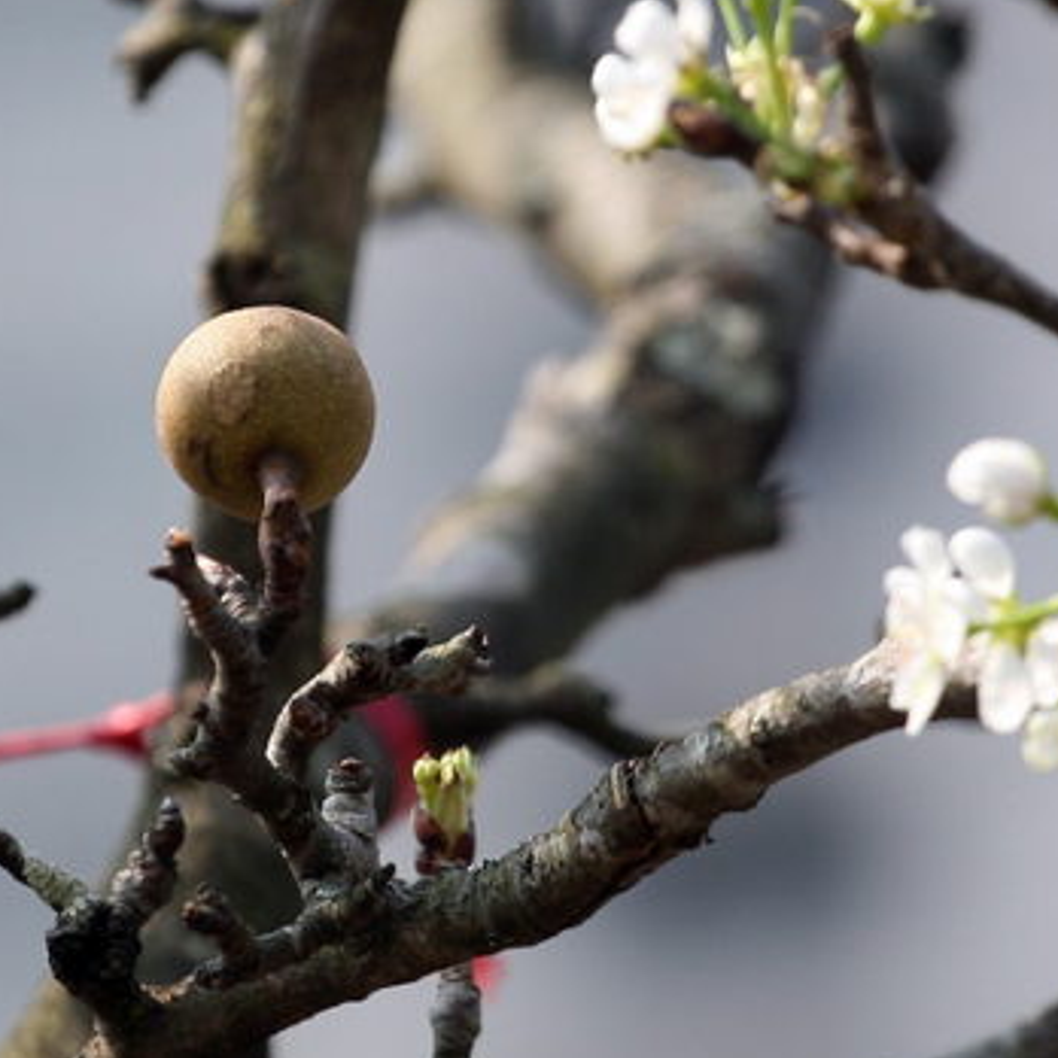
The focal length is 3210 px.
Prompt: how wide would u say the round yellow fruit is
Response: about 31mm

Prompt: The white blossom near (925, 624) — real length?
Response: about 27mm

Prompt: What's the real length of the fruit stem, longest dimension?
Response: about 24mm

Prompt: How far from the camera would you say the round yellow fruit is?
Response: about 467mm

